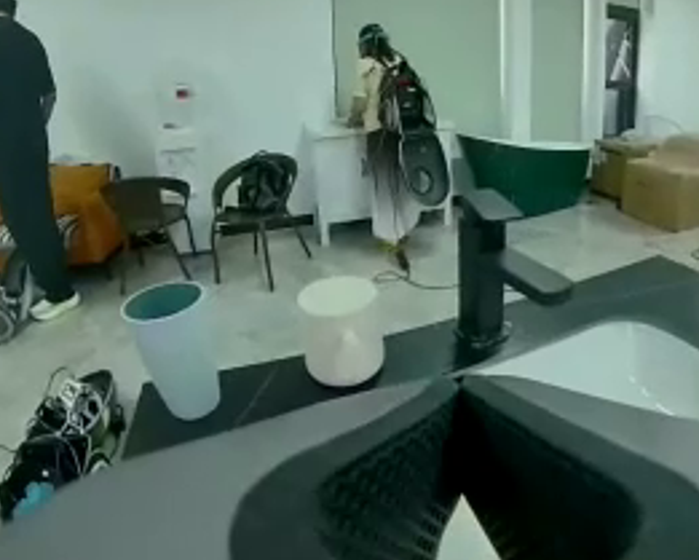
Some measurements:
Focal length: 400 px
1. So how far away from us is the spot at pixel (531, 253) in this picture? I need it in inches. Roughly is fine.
about 91 in
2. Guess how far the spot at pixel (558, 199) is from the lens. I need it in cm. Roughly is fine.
about 287 cm
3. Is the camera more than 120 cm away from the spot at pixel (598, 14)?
yep
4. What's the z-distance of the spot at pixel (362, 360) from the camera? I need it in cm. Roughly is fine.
about 43 cm
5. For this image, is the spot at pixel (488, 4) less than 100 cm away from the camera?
nope
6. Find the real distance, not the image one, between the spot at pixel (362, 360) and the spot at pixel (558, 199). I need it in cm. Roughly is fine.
about 301 cm
